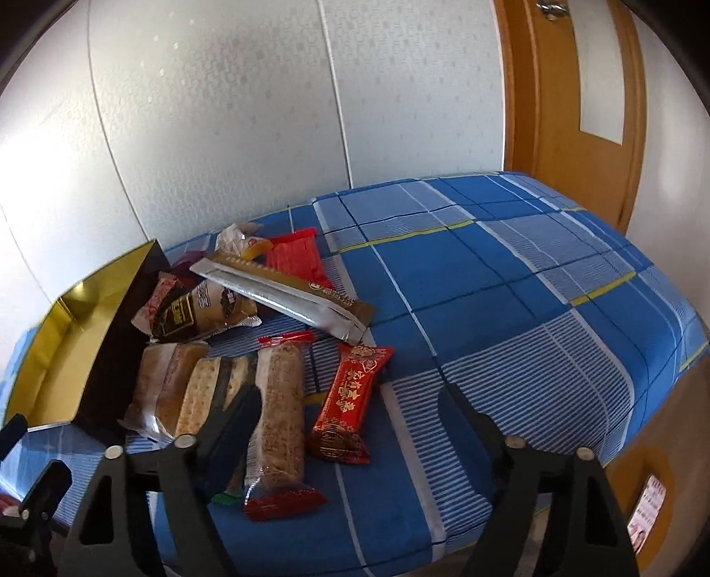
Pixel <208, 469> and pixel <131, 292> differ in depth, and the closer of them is pixel <208, 469>.
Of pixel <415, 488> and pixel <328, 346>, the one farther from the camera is pixel <328, 346>.
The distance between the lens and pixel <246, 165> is 381 mm.
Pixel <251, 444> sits 125 mm from the camera.
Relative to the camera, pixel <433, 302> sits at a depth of 209 mm.
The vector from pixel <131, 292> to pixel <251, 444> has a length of 214 mm.
